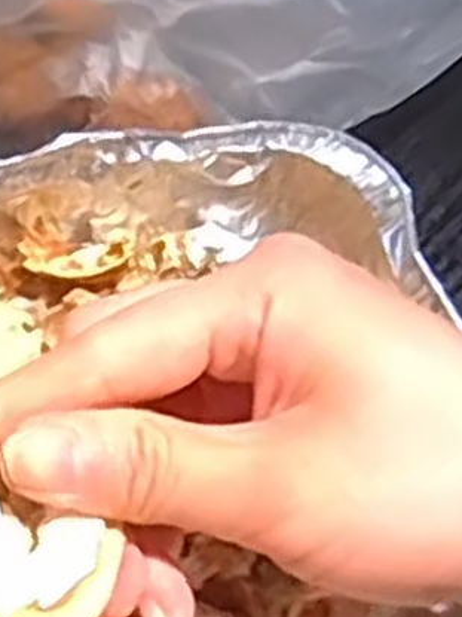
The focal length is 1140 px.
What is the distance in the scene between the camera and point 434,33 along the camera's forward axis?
32.9cm

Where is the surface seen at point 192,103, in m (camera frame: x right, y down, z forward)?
(-0.011, -0.060, 0.329)

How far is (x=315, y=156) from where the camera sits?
1.052 feet

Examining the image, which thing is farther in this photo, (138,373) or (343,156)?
(343,156)

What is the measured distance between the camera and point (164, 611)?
23.5cm

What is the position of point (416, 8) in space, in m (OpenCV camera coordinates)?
(0.051, -0.082, 0.310)

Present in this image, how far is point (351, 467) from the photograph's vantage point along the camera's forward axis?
0.706 feet

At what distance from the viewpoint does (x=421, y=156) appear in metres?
0.363

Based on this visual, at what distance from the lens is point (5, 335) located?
30.0 centimetres

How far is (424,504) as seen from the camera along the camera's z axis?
0.214 meters

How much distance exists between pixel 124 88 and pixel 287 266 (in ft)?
0.375

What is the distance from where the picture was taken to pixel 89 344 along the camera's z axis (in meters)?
0.227

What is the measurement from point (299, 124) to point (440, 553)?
14.7 centimetres

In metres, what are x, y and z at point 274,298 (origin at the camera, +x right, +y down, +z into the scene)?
(0.008, -0.002, 0.225)

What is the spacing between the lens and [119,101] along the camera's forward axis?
322 millimetres

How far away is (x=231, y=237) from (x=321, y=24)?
0.079 metres

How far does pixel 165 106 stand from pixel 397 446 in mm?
145

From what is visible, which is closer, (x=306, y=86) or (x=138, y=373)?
(x=138, y=373)

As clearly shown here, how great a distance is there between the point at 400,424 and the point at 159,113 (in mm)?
142

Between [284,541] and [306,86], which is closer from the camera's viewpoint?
[284,541]

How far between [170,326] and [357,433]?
1.63 inches
